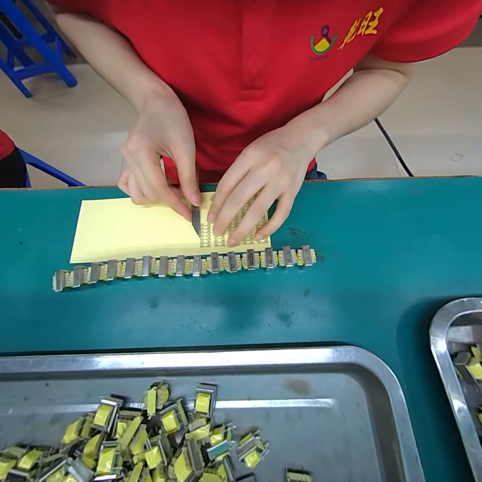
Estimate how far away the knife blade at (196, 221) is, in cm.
22.9
